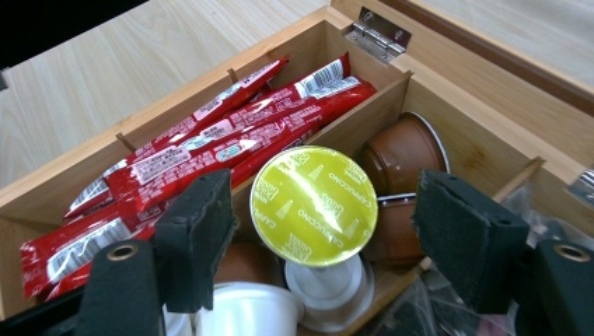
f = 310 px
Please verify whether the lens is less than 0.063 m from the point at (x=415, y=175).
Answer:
no
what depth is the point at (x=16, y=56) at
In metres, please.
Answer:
Looks like 0.418 m.
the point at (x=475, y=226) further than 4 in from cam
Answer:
no
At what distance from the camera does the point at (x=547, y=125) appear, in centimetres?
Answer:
Estimated at 12.5 cm.
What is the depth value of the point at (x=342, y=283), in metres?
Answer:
0.138 m from the camera.
